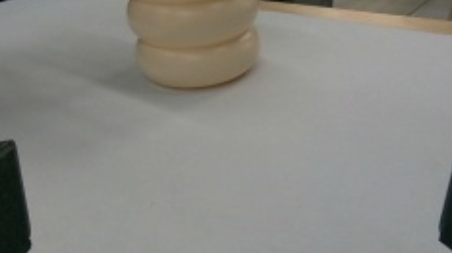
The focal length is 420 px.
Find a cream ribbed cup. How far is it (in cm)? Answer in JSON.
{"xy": [190, 12], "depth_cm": 29.1}
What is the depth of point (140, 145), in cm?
26.7
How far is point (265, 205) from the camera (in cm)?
21.1
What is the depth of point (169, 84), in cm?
32.7
